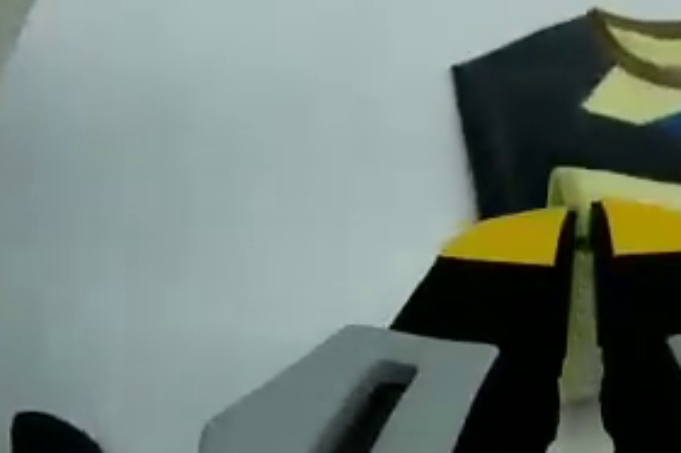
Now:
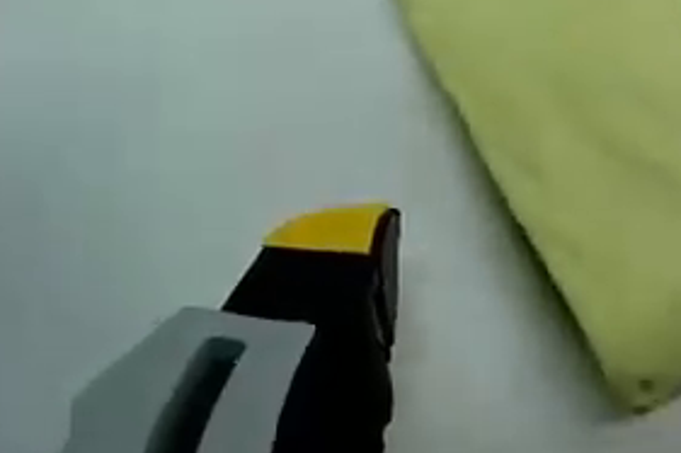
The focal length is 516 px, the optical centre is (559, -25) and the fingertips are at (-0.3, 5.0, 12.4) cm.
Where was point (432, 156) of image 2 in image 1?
[456, 199]
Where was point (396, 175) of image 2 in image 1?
[425, 210]
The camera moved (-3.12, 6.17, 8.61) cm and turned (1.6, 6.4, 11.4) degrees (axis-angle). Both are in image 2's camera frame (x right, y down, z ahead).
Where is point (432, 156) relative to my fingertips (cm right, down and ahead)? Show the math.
In image 1: (456, 199)
Lens distortion: too large to triangulate
Estimated depth ~ 16.8 cm
Right of the camera ~ -4.4 cm
Down from the camera ~ 6.3 cm
Offset = (right, down, depth) - fingertips = (-4.4, 6.3, 16.8) - (-0.3, 5.0, 12.4) = (-4.1, 1.3, 4.4) cm
Would the fingertips close on that exact spot? no
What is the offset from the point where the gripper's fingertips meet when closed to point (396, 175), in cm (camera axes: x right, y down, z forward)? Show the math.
In image 1: (425, 210)
Lens distortion: too large to triangulate
Estimated depth ~ 15.8 cm
Right of the camera ~ -5.5 cm
Down from the camera ~ 6.7 cm
Offset = (right, down, depth) - fingertips = (-5.5, 6.7, 15.8) - (-0.3, 5.0, 12.4) = (-5.2, 1.7, 3.4) cm
Would the fingertips close on that exact spot? no
